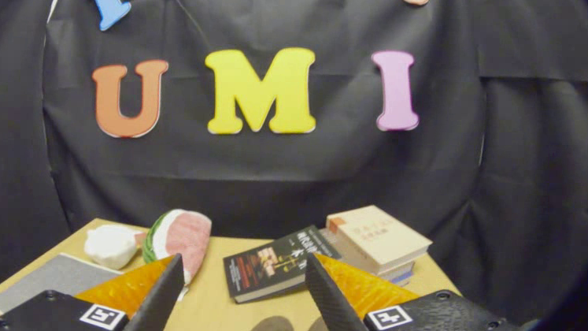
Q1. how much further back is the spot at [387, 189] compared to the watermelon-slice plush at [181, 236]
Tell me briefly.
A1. By about 34.2 cm.

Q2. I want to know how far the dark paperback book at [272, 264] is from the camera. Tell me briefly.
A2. About 54.5 cm.

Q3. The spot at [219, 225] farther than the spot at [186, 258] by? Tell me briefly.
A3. About 36.9 cm.

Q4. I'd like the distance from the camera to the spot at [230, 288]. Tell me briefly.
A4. 48.8 cm.

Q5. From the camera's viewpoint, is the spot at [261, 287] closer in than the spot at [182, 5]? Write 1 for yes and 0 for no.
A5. 1

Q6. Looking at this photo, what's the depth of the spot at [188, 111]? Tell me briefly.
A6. Close to 77.5 cm.

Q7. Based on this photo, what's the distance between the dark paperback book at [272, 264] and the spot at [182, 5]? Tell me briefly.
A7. It's about 99.2 cm.

